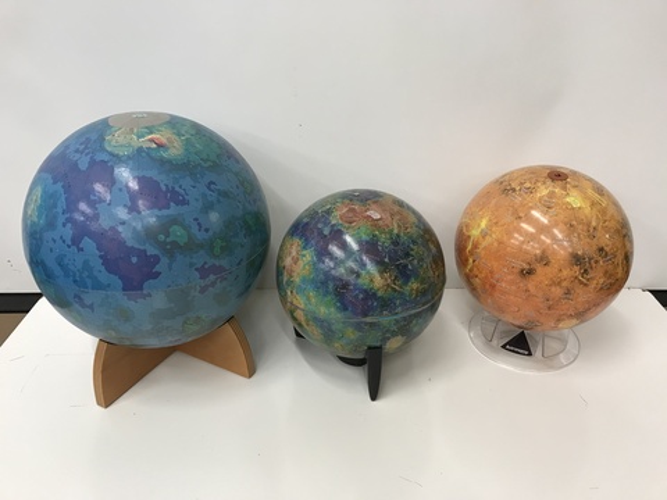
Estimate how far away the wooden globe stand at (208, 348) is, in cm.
104.7
